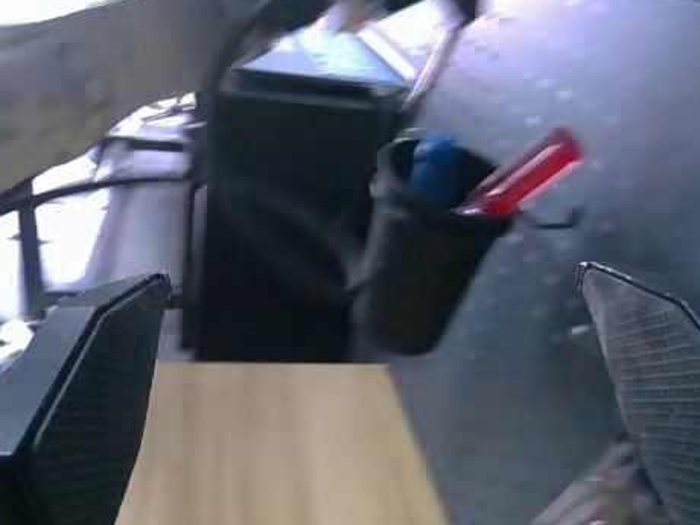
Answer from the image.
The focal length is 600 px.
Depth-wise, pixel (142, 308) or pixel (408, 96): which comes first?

Of the two, pixel (142, 308) and pixel (408, 96), the one nearest the camera is pixel (142, 308).

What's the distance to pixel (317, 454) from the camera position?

The camera sees pixel (317, 454) at a depth of 20.9 inches.

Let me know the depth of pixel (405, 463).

The z-distance from the camera to pixel (405, 463) is 21.0 inches.

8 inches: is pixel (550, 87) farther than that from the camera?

Yes

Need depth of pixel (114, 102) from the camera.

The depth of pixel (114, 102) is 7.5 inches.

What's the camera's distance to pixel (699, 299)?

From where the picture was taken, pixel (699, 299) is about 3.2 inches away.

